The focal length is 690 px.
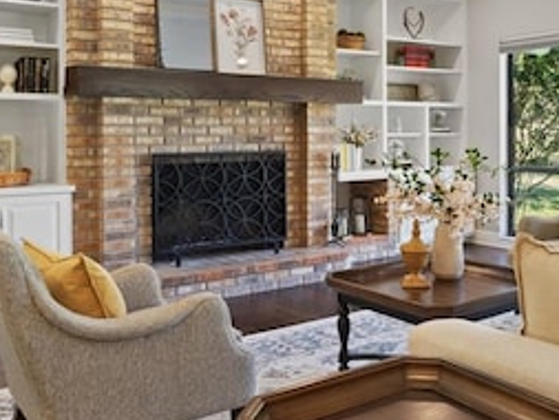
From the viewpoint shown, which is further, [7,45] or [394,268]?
[7,45]

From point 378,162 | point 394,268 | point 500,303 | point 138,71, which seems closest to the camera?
point 500,303

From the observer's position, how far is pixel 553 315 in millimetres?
1604

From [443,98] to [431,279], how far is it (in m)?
4.10

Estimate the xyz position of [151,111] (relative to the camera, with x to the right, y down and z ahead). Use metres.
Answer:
(-0.90, -0.73, 5.22)

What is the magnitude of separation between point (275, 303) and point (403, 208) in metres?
2.02

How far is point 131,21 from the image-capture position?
4.99 m

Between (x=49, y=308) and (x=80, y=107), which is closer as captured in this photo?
(x=49, y=308)

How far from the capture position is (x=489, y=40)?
6419mm

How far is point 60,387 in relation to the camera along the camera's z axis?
2254 mm

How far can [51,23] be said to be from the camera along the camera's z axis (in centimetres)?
516

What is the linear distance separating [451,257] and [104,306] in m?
1.55

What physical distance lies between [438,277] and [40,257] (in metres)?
1.69

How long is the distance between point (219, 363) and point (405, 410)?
122cm

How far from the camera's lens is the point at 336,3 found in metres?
6.20

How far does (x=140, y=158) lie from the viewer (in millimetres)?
5218

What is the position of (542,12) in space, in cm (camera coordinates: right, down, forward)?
(235, -177, 579)

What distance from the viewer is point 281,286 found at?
537 centimetres

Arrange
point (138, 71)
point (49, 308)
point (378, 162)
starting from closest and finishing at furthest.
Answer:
1. point (49, 308)
2. point (138, 71)
3. point (378, 162)

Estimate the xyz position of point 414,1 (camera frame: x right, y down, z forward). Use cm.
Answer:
(137, -212, 673)

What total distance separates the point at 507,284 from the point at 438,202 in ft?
1.61

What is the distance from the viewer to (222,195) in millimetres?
5497
